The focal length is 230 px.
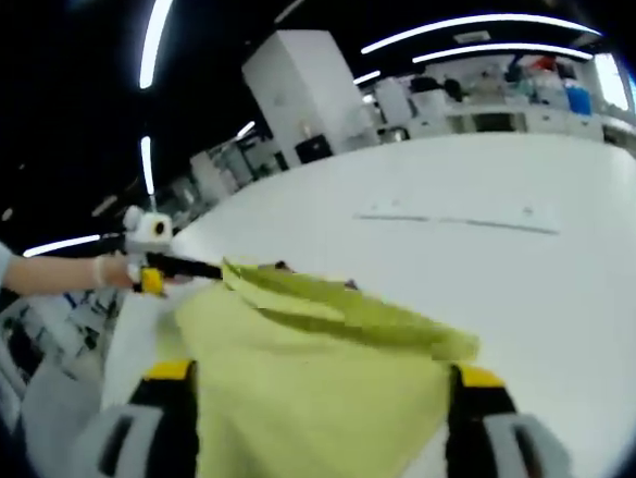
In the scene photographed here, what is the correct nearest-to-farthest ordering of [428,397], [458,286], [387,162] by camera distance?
[428,397] → [458,286] → [387,162]

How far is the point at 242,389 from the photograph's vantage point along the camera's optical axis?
14.8 centimetres

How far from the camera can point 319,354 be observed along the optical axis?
15.4 cm

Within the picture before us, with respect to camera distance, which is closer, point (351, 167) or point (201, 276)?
point (201, 276)

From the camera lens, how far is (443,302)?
0.152 metres

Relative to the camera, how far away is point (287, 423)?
0.362ft

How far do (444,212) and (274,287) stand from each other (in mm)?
230

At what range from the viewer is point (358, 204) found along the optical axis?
0.399 m

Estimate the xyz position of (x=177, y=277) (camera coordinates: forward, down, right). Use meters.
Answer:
(0.332, 0.060, -0.239)

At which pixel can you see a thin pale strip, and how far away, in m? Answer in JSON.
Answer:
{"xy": [457, 221], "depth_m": 0.232}

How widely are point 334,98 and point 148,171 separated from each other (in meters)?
4.536

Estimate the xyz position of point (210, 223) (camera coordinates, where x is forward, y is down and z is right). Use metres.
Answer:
(1.005, -0.080, -0.513)

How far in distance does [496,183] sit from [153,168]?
19.816 ft

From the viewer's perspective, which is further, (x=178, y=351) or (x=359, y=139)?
(x=359, y=139)

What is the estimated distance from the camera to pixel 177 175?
187.26 inches

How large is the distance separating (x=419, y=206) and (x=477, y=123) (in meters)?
2.992

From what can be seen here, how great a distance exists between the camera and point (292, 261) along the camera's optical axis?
0.312m

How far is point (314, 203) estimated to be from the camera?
0.510 meters
